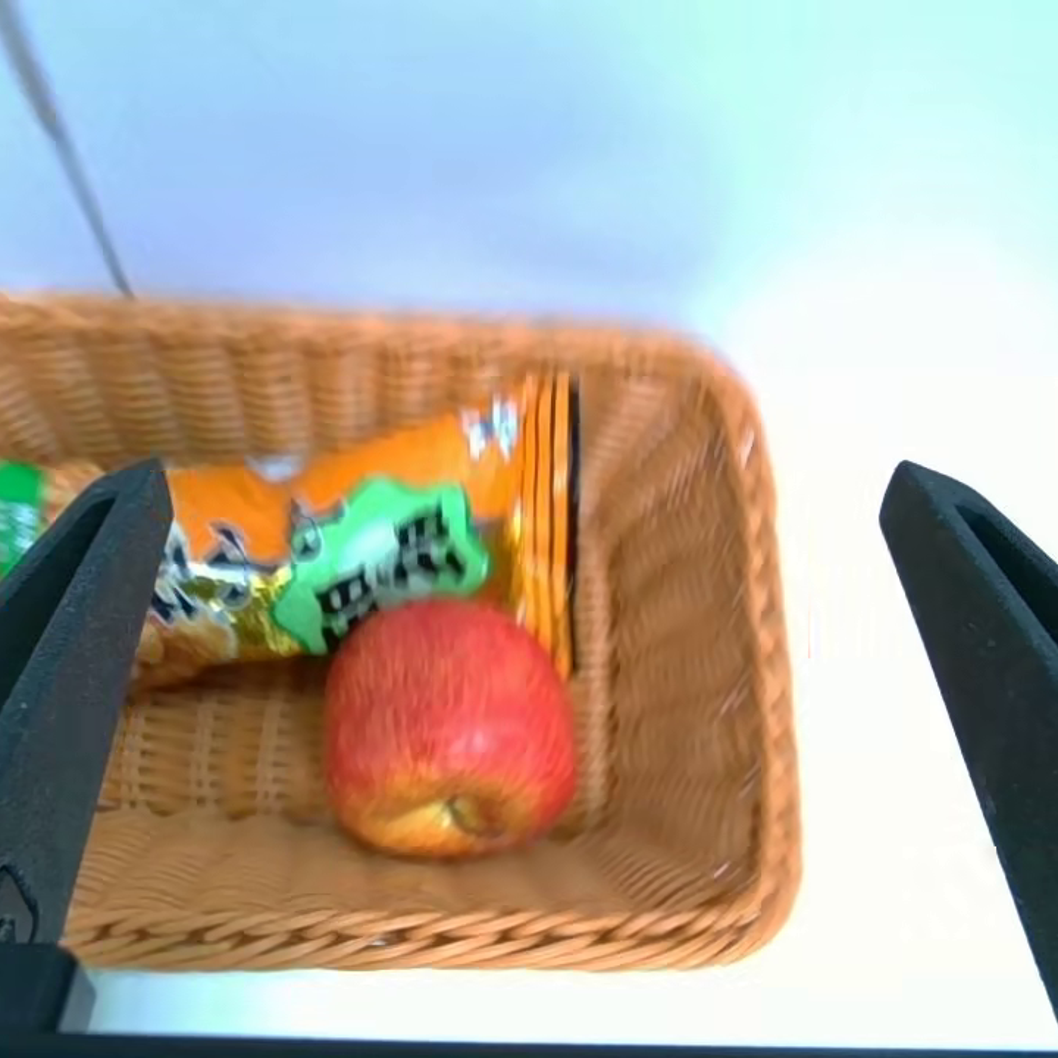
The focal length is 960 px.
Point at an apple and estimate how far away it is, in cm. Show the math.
Position in the image: (450, 726)
Opposite edges: (449, 600), (449, 858)
Apparent size = 858 - 600 = 258 px
Actual size ≈ 8.0 cm
Distance from the camera = focal length * actual size / apparent size = 960 * 8.0 / 258 = 29.8 cm
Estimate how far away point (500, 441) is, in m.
0.312
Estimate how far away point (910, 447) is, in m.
0.403
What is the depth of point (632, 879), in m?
0.284
